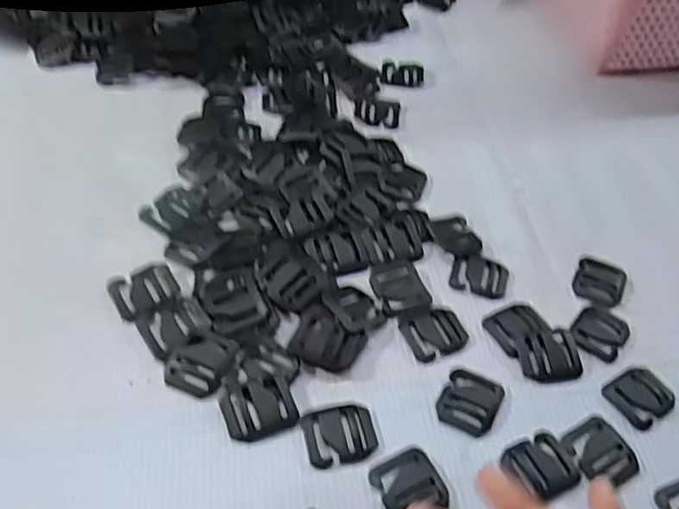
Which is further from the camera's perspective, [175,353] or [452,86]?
[452,86]

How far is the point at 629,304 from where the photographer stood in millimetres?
398

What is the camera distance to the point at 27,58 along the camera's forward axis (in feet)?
1.730

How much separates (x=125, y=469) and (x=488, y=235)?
0.255 meters

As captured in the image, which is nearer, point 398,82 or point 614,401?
point 614,401

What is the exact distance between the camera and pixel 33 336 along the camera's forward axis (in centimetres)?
36.4

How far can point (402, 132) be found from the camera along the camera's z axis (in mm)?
497

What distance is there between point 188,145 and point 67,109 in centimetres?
10.0

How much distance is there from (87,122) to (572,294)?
0.354 meters

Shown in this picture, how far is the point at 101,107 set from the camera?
49.8cm

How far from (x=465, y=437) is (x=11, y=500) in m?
0.214

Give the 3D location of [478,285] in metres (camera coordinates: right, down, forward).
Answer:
(0.085, 0.019, 0.401)

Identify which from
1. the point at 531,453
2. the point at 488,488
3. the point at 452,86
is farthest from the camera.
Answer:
the point at 452,86

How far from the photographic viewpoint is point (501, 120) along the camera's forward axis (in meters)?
0.504

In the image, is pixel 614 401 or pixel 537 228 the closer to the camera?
pixel 614 401

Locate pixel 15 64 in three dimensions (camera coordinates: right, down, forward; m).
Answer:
(-0.246, -0.144, 0.521)

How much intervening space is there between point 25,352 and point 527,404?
0.871ft

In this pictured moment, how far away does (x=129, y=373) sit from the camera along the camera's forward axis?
352 millimetres

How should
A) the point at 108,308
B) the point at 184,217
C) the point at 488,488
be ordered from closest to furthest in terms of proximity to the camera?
1. the point at 488,488
2. the point at 108,308
3. the point at 184,217

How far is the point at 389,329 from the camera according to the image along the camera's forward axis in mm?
377

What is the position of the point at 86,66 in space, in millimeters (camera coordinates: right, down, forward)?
(-195, -146, 527)

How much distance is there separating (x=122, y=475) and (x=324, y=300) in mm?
134

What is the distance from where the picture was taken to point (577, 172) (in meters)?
0.480
